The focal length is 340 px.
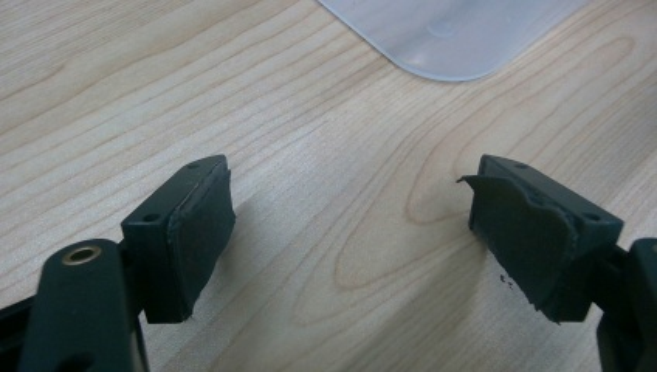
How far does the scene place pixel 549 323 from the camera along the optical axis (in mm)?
92

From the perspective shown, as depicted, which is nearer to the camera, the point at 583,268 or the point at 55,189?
the point at 583,268

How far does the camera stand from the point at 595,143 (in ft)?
0.38

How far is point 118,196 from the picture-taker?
0.348ft

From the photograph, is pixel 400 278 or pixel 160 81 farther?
pixel 160 81

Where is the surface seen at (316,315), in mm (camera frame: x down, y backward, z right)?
(36, -92, -3)

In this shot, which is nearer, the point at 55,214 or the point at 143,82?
the point at 55,214

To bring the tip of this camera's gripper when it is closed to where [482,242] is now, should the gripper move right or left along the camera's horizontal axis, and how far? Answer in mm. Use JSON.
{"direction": "right", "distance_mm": 37}

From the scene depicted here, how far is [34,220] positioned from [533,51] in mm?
188

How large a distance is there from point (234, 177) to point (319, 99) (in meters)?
0.04

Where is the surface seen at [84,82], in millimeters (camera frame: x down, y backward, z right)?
(-38, -125, -91)

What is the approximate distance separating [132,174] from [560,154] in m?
0.14

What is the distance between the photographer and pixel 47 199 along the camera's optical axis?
106mm

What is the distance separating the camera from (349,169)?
111mm

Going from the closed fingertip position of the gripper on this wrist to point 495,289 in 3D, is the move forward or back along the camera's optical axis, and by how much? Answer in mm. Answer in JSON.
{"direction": "back", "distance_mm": 17}

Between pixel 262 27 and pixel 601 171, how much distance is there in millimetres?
136

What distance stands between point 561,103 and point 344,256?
10.0 centimetres

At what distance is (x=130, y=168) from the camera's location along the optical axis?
11.0 centimetres

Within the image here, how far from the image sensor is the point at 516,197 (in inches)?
2.96

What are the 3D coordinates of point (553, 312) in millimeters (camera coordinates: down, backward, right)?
(26, -68, 46)

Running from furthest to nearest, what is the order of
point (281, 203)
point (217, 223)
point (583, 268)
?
point (281, 203) → point (217, 223) → point (583, 268)

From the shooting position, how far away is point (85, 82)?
12.5 centimetres

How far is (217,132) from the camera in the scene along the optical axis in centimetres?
11.6

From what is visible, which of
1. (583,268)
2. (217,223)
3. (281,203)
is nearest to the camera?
(583,268)

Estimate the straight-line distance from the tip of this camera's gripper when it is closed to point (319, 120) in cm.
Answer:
3.3

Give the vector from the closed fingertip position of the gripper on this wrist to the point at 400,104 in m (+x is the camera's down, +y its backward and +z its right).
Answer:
(-0.036, -0.010, 0.016)

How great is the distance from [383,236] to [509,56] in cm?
9.2
